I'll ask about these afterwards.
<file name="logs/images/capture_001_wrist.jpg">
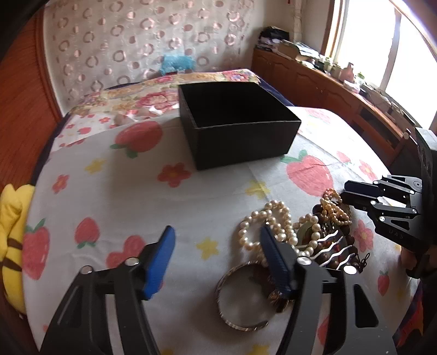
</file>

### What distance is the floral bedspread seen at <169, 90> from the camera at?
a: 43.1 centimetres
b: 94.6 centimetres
b: 94.6 centimetres

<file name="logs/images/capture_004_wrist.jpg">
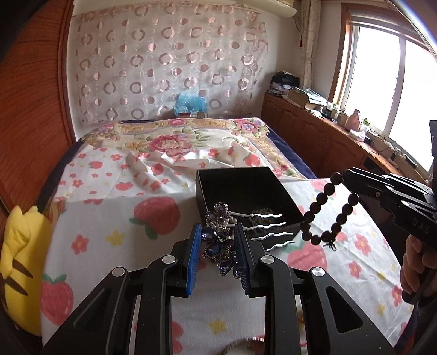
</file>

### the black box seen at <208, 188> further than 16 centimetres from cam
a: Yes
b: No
a: Yes

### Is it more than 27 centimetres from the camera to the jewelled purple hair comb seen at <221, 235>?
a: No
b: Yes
a: No

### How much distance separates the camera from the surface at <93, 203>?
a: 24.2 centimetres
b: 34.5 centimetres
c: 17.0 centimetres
a: 24.2 centimetres

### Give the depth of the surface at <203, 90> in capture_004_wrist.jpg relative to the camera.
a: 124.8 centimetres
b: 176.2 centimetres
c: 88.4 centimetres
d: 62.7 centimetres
b: 176.2 centimetres

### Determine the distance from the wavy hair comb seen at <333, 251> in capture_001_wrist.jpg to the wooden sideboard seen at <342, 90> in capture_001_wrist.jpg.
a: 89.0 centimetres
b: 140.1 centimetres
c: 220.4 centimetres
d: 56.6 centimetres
b: 140.1 centimetres

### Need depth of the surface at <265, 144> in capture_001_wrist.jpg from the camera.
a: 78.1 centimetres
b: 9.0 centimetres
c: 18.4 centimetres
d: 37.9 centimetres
c: 18.4 centimetres

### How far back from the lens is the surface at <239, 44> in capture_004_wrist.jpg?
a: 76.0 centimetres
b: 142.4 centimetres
b: 142.4 centimetres

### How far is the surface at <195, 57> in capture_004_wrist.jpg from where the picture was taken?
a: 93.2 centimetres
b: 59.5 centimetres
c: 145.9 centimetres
c: 145.9 centimetres

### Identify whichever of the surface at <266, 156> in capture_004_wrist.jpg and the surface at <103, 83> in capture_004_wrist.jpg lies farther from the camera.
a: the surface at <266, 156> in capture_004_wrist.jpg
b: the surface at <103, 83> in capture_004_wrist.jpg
b: the surface at <103, 83> in capture_004_wrist.jpg

